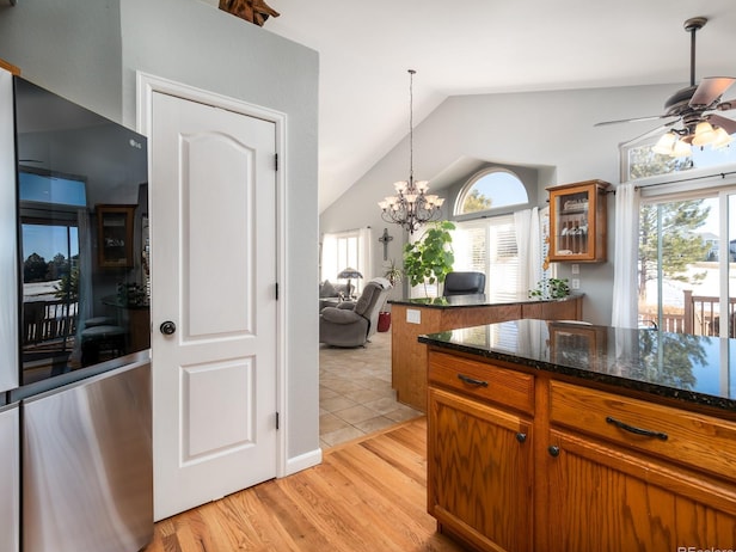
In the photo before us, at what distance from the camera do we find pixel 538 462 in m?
1.22

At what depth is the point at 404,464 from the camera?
2.26 m

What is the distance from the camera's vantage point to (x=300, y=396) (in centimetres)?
219

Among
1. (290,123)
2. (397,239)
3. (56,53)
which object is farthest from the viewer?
(397,239)

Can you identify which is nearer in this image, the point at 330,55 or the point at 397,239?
the point at 330,55

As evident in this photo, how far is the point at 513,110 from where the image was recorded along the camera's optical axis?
4.94m

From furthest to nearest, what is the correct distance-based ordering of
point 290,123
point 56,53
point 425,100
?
point 425,100, point 290,123, point 56,53

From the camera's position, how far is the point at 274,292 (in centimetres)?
207

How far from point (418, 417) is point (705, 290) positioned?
10.4ft

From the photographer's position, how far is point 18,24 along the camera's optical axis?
1.60 metres

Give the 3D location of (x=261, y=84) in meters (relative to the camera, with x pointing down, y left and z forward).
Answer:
(-1.04, 0.58, 2.02)

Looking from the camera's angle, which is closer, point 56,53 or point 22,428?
point 22,428

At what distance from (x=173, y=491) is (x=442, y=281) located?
207 inches

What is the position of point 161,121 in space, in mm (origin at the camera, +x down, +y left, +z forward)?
(-720, 958, 1736)

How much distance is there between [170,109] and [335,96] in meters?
4.20

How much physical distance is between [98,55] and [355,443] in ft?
8.34

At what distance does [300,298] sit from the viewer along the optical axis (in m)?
2.19

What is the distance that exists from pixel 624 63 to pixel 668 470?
3.79 m

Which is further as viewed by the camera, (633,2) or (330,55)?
(330,55)

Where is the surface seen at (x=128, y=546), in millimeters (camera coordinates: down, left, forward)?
(1057, 935, 1461)

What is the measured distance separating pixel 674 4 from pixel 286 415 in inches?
140

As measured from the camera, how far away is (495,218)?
623cm

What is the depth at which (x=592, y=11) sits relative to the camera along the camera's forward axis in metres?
2.59
